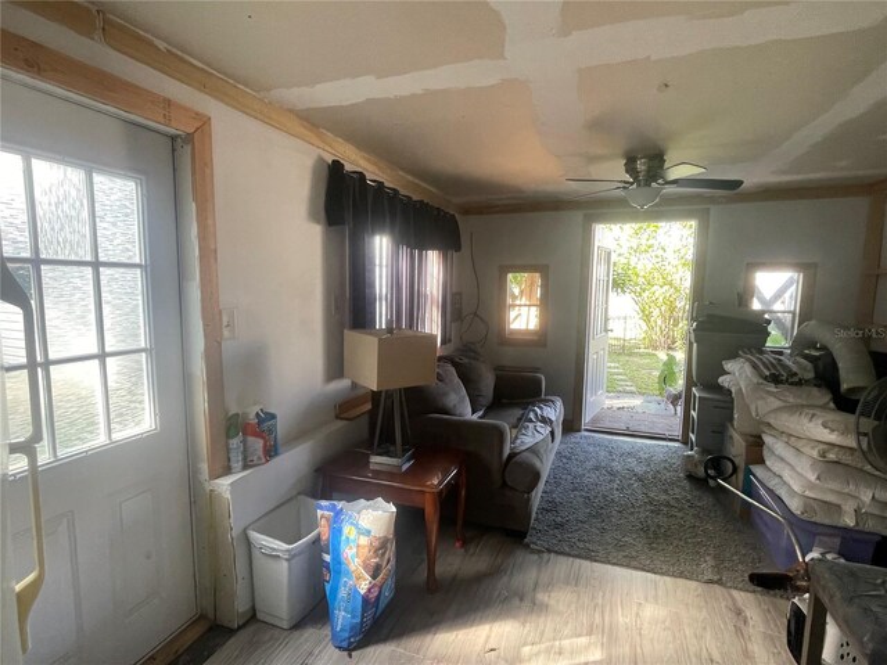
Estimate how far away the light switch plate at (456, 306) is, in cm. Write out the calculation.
Opposite edges: (456, 291), (456, 322)
Actual size ≈ 31.6 cm
Size in pixels = 322 - 291 = 31 px
Focal length ≈ 430 px
Distance = focal length * actual size / size in pixels = 430 * 31.6 / 31 = 438.3 cm
